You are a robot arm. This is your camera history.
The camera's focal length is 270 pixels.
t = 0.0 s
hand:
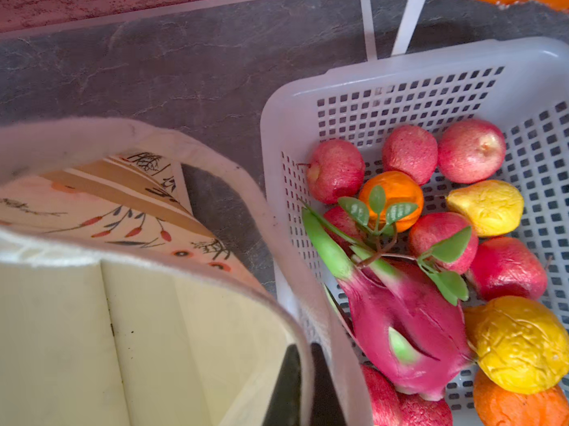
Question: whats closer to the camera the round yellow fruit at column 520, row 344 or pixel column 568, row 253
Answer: The round yellow fruit at column 520, row 344 is nearer the lens.

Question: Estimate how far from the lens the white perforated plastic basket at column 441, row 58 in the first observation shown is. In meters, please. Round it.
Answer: 0.21 metres, roughly.

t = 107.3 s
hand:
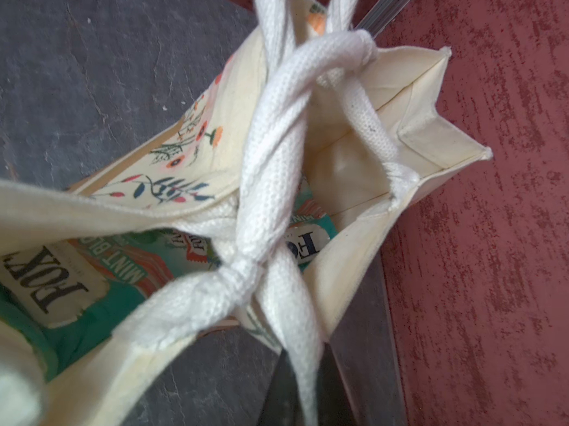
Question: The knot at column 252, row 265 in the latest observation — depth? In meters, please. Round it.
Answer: About 0.08 metres from the camera.

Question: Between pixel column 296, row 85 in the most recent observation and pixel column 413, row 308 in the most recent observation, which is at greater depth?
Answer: Pixel column 413, row 308 in the most recent observation, it's more distant.

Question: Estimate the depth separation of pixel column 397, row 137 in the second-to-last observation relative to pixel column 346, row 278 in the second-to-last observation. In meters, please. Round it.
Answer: by 0.03 metres

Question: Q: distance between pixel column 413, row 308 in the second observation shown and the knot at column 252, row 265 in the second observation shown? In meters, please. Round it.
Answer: About 0.50 metres, straight-line.

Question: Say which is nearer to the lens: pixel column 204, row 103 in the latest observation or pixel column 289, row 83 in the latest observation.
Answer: Pixel column 289, row 83 in the latest observation is closer to the camera.

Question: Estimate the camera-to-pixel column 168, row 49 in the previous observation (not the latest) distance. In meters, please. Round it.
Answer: Somewhere near 0.37 metres.

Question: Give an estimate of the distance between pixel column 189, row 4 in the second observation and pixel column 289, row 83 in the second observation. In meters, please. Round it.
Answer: Roughly 0.50 metres.

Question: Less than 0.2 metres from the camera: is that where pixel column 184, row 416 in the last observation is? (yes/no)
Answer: No

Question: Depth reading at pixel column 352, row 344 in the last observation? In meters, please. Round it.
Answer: About 0.44 metres.

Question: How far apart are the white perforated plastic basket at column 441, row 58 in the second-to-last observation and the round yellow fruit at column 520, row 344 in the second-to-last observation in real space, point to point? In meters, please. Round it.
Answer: That's roughly 0.21 metres.

